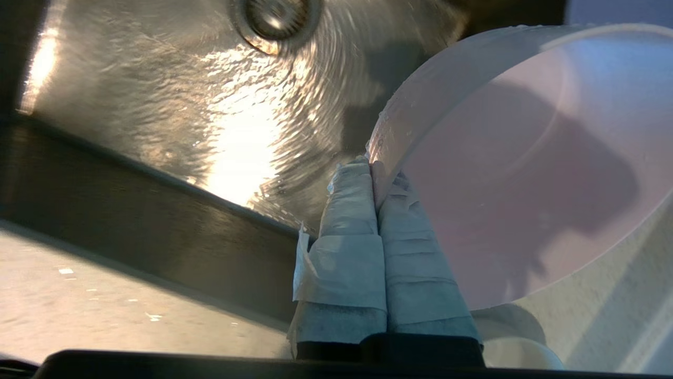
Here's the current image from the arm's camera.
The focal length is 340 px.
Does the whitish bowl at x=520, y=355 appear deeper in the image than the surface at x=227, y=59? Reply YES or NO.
NO
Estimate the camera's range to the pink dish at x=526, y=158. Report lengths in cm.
roughly 18.4cm
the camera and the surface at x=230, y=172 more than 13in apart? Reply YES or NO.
YES
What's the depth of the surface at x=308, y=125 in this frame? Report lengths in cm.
roughly 47.8cm
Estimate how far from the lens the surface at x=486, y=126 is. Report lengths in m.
roughly 0.169m
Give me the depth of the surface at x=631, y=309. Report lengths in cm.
roughly 28.2cm
